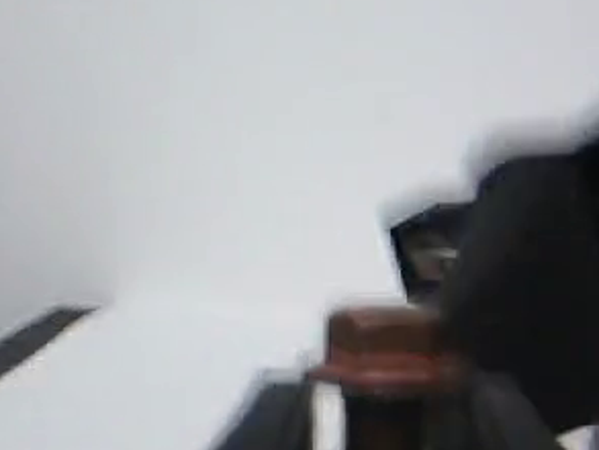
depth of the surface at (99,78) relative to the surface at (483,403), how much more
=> Roughly 27.9 in.
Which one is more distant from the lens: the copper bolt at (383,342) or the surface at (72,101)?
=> The surface at (72,101).
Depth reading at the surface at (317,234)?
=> Roughly 31.3 in.
